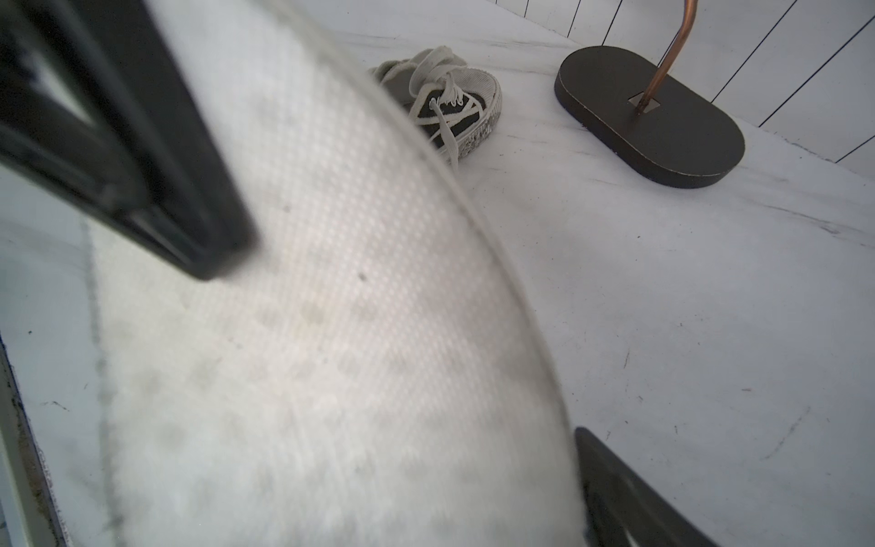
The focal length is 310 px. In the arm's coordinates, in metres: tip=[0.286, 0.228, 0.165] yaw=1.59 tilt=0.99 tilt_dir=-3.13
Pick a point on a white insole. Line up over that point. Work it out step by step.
White insole: pixel (331, 307)
Going straight down, the gripper lands at: (426, 456)
Offset right in the picture ≈ -0.019 m
Offset up in the picture ≈ 0.019 m
Picture right, in the arm's axes = (cos(yaw), sin(yaw)) = (cos(1.59), sin(1.59)) = (-0.019, 1.000)
Picture up, in the arm's axes = (-sin(yaw), cos(yaw)) = (-1.000, -0.019)
Move = offset right × picture right + offset up × picture up = -0.019 × (-0.019, 1.000) + 0.019 × (-1.000, -0.019) = (-0.019, -0.019) m
Goal = tip + move = (0.286, 0.228) + (-0.019, -0.019) = (0.267, 0.209) m
Distance to move = √((-0.019)² + (-0.019)²) = 0.027 m
Lined up before the move (within 0.02 m)? 0.027 ≥ 0.02, so no
